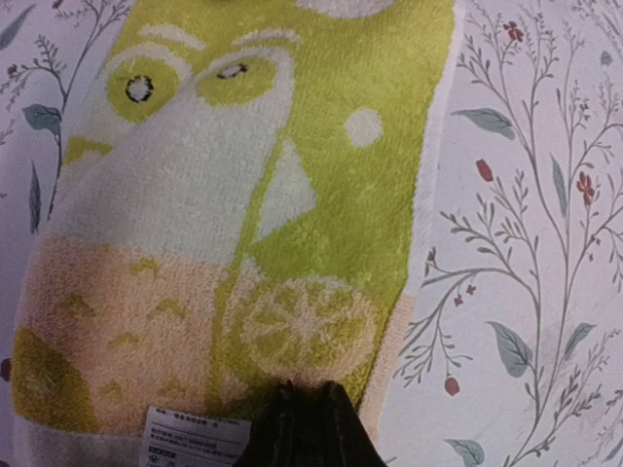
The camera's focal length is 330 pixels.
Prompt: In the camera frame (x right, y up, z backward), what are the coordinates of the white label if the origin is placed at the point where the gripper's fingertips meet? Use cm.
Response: (-3.7, -0.7, 1.9)

